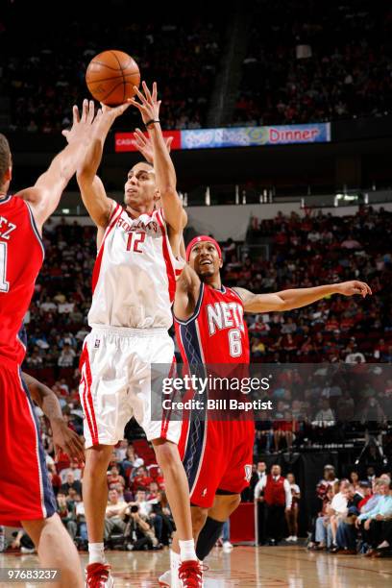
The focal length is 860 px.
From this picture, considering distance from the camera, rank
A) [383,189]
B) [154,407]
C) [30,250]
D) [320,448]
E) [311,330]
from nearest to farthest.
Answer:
[30,250]
[154,407]
[320,448]
[311,330]
[383,189]

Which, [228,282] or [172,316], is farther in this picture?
[228,282]

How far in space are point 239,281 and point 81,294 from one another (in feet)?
15.8

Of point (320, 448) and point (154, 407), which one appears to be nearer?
point (154, 407)

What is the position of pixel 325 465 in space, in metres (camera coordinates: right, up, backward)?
(2.44, -3.24, -16.30)

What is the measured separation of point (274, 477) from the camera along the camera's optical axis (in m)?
15.9

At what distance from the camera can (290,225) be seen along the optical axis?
28.3 metres

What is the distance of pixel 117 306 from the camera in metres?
6.00

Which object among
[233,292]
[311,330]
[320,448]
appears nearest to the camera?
[233,292]

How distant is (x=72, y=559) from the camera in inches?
145

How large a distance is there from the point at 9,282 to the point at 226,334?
3.16 m

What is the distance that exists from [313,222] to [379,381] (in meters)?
10.4

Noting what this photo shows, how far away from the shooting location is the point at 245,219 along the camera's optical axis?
28.9 meters

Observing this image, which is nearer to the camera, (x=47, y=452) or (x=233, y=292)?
(x=233, y=292)

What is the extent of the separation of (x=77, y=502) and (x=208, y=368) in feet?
29.3

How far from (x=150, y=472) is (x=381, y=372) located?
622 cm

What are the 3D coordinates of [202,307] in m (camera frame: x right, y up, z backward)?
(0.05, -0.11, -6.85)

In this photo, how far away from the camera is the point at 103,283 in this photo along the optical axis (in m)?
6.04

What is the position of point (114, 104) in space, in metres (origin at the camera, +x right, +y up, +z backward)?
(-0.62, 1.44, -6.54)

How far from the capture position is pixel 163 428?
5699 millimetres

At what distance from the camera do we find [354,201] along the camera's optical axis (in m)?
28.5

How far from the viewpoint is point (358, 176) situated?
31750 mm

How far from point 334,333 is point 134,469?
28.6 ft
